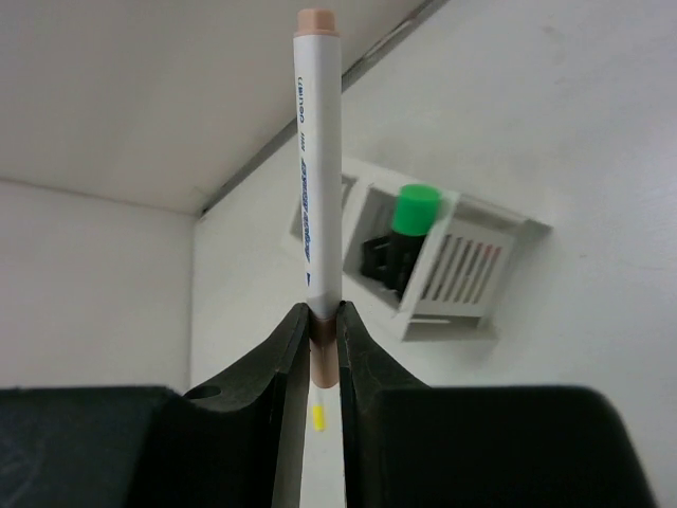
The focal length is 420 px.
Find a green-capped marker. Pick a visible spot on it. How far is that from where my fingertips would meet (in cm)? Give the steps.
Where the fingertips would meet: at (325, 311), depth ≈ 14.9 cm
Green-capped marker: at (419, 200), depth ≈ 25.9 cm
Ahead = object depth - fingertip depth = 25.9 - 14.9 = 11.0 cm
Right of the fingertips ≈ 5.4 cm
Down from the fingertips ≈ -5.4 cm
Straight-line distance = √(ahead² + right² + down²) = √(11.0² + 5.4² + (-5.4)²) = 13.4 cm
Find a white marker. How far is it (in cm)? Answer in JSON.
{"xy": [315, 39], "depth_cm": 11.3}
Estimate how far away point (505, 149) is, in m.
0.384
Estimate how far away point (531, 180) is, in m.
0.360
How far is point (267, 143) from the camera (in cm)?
76.6
